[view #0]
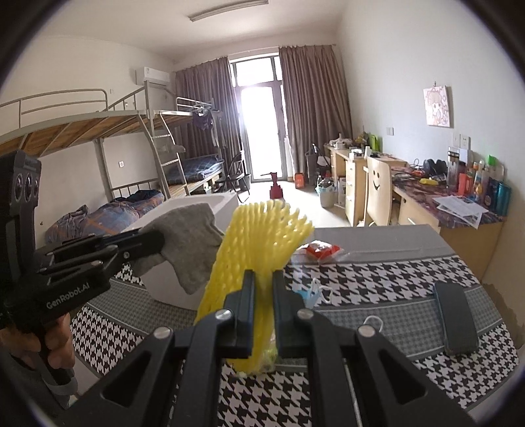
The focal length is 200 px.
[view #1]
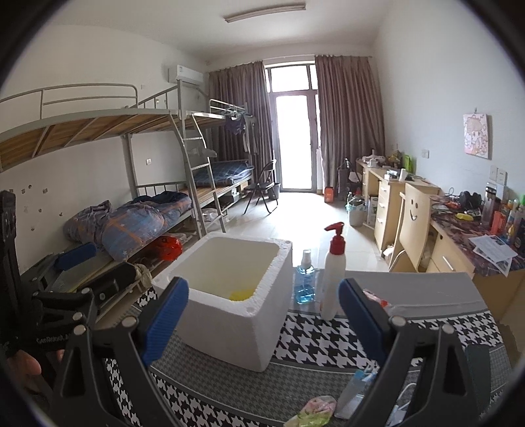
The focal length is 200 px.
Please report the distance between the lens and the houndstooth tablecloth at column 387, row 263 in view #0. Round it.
0.38 m.

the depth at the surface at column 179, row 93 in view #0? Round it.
3.31 m.

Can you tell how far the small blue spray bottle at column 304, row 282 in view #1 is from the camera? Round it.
0.39 m.

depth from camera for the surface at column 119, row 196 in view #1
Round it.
2.07 m.

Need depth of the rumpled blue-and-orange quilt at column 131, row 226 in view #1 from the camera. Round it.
1.17 m.

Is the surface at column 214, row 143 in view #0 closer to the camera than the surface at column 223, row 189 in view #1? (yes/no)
No.

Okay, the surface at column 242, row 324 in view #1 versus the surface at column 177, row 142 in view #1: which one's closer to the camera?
The surface at column 242, row 324 in view #1.

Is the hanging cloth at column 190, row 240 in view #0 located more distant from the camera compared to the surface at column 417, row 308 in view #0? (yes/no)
No.

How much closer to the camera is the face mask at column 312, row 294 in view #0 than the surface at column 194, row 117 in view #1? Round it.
1.81 m.

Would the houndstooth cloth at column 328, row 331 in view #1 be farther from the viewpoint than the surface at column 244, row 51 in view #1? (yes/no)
No.

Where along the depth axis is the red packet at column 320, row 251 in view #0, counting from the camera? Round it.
0.43 m.

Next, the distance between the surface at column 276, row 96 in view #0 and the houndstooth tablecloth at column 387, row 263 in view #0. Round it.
3.89 m.

